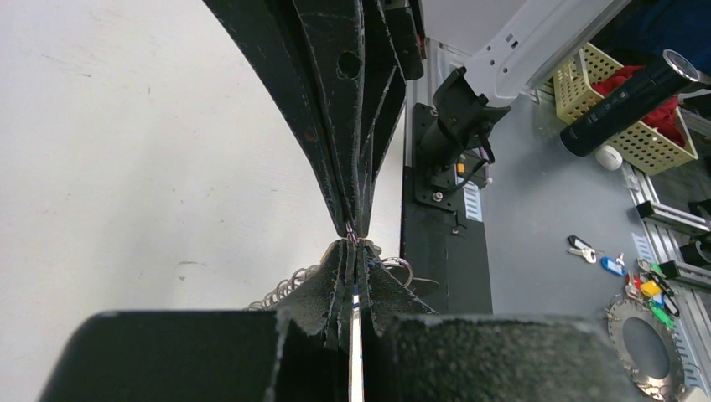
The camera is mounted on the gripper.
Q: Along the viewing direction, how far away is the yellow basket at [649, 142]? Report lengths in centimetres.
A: 73 centimetres.
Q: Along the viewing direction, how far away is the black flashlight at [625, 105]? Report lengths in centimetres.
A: 62 centimetres.
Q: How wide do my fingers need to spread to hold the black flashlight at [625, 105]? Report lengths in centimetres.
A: 7 centimetres.
